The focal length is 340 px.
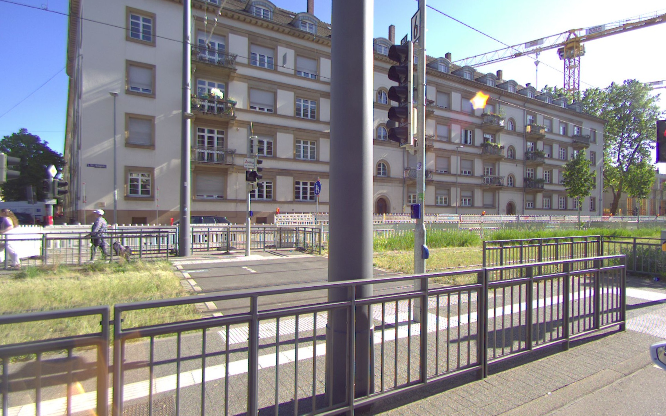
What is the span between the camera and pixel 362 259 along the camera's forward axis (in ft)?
35.5

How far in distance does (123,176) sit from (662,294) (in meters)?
24.3

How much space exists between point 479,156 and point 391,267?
32210mm

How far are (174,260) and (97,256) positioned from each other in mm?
2059

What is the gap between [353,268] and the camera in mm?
9194

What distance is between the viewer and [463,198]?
37.0 metres

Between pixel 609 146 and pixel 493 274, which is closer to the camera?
pixel 493 274

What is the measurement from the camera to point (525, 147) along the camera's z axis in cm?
4206

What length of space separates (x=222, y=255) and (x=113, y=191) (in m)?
13.4

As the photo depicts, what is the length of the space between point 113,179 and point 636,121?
6457 cm

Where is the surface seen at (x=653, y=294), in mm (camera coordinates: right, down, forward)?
(5918, 1497, 6353)

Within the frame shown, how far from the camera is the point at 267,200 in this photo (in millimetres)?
25598

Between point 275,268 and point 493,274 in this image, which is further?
point 275,268

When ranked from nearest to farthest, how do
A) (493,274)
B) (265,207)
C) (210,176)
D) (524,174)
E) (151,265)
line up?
(493,274)
(151,265)
(210,176)
(265,207)
(524,174)

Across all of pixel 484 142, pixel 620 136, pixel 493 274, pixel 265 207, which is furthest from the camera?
pixel 620 136

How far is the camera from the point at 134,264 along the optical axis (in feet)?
30.5

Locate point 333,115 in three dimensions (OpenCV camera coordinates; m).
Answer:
(-0.01, -0.68, 2.53)

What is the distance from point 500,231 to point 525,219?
6.27 m

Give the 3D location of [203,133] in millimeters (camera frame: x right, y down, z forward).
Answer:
(-9054, -5098, 23495)

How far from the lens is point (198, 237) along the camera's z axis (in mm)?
12542

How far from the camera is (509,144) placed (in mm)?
40229

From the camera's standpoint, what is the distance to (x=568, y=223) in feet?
85.3
